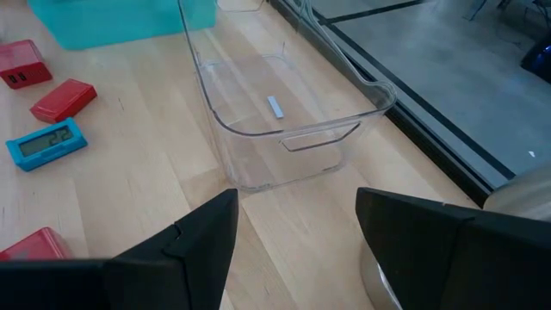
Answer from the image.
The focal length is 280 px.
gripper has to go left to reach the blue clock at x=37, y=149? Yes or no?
yes
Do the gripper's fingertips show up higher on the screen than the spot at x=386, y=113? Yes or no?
no
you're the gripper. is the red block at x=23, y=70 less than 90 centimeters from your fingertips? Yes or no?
yes
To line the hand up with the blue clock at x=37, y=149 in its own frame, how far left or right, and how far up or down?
25.7 centimeters to the left; 4.2 centimeters down
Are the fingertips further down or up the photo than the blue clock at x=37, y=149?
down
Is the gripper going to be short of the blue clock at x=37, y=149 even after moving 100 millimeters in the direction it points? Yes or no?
yes
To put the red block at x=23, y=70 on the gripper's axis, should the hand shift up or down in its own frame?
up
